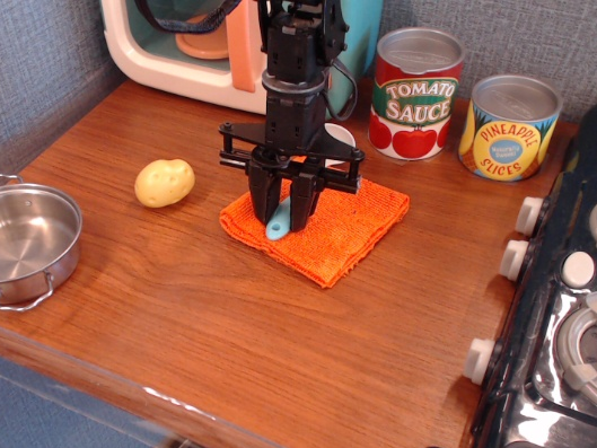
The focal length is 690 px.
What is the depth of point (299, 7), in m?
0.434
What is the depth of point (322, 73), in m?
0.438
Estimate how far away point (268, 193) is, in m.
0.483
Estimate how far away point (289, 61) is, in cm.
41.8
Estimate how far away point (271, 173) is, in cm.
47.2
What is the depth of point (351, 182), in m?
0.459
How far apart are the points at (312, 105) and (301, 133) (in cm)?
1.9
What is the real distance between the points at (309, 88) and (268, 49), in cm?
3.9
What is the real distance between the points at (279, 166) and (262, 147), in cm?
1.8
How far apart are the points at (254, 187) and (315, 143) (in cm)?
5.3
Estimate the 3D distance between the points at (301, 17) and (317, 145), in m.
0.082
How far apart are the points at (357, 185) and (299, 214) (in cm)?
4.6
